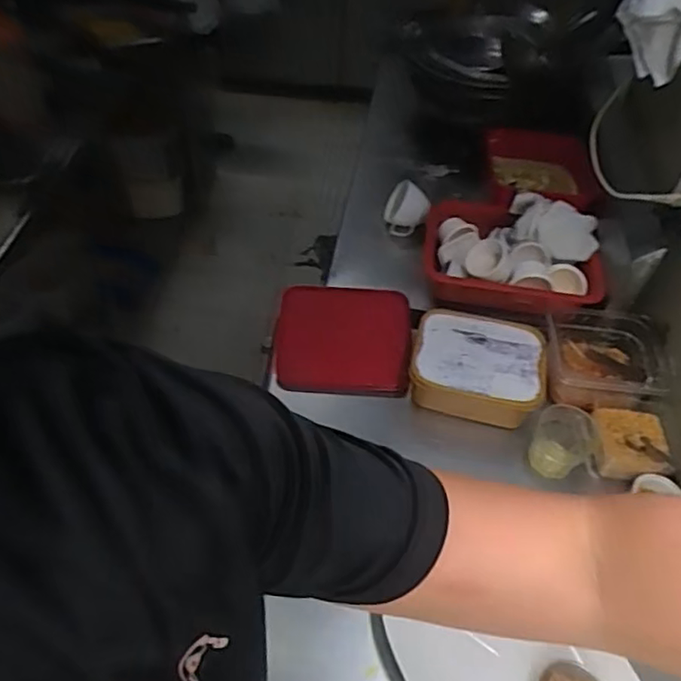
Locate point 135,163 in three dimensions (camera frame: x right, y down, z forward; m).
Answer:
(-0.599, -0.518, 1.722)

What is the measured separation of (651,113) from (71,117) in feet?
4.617

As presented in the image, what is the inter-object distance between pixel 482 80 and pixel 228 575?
119.7 centimetres

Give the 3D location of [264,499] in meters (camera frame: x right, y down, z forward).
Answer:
(-0.031, 0.065, 0.240)

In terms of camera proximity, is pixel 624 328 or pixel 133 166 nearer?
pixel 624 328

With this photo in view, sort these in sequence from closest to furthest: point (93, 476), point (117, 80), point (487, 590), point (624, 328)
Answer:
point (93, 476) < point (487, 590) < point (624, 328) < point (117, 80)

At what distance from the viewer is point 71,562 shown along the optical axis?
0.655ft

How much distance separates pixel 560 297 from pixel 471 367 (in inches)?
7.22

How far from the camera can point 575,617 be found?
27.0cm

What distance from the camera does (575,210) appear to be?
0.971 metres

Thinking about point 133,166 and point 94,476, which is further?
point 133,166

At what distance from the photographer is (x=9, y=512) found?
19.7 cm

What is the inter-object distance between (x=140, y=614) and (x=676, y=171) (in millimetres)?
947

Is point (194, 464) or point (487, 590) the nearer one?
point (194, 464)

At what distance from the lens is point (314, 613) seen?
66.3 cm

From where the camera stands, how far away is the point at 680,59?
66.5 cm

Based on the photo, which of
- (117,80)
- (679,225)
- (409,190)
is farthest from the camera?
(117,80)

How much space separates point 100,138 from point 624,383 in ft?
4.843

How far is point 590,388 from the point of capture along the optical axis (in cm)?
84.3

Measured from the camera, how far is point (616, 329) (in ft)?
2.973

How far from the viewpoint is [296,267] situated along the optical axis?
80.13 inches

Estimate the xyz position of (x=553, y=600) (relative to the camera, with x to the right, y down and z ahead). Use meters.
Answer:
(0.097, 0.118, 0.268)

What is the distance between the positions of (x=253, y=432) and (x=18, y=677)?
0.113 meters
